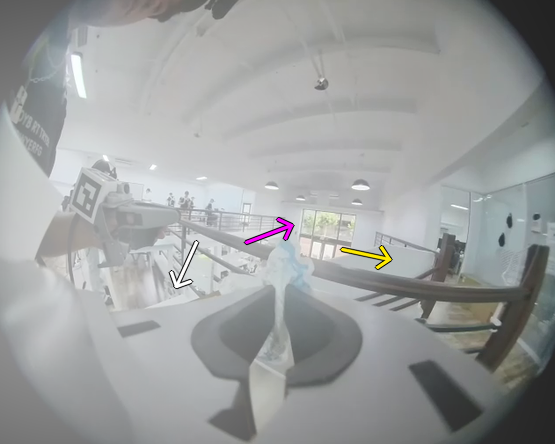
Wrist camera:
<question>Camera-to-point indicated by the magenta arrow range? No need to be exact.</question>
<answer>about 8.0 m</answer>
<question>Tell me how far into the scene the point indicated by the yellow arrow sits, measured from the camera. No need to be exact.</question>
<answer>about 1.5 m</answer>
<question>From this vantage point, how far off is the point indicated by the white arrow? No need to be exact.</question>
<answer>about 1.3 m</answer>
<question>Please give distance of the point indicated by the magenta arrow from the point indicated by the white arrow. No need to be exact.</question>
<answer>about 7.1 m</answer>
